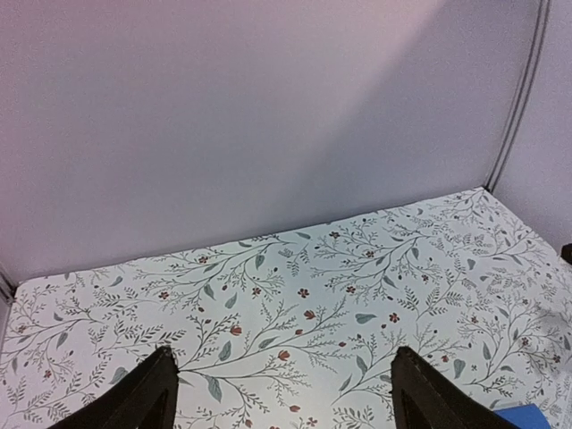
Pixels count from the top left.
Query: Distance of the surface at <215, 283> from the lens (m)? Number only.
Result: 0.457
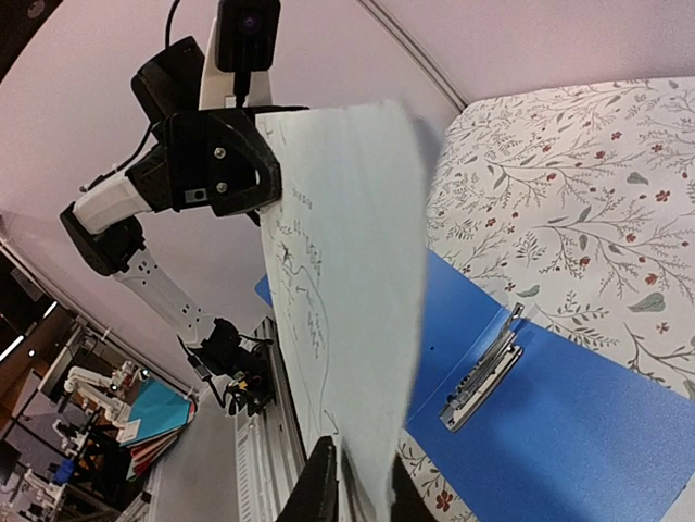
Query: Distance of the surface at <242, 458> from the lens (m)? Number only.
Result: 0.528
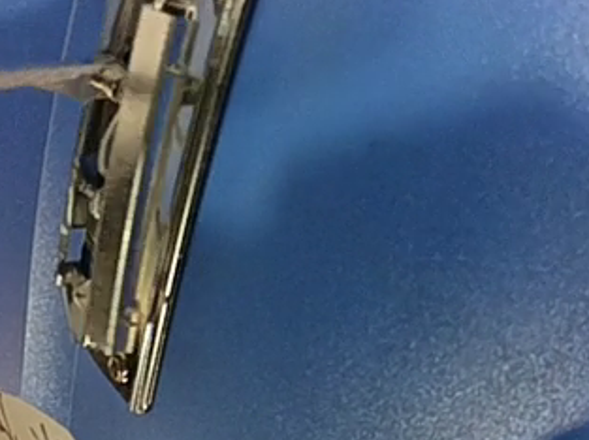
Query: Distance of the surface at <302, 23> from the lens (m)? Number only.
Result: 0.097
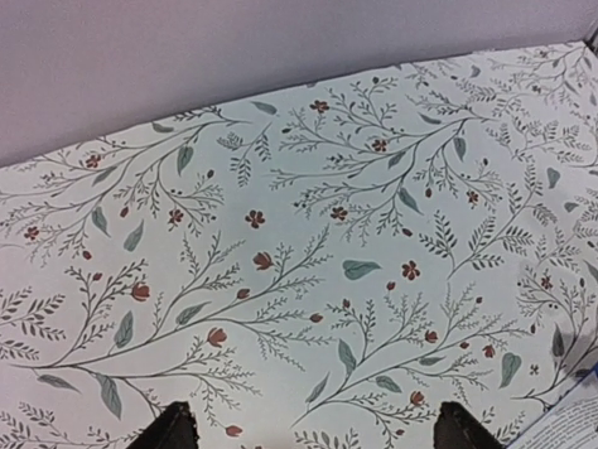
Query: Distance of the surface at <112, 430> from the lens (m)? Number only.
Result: 0.286
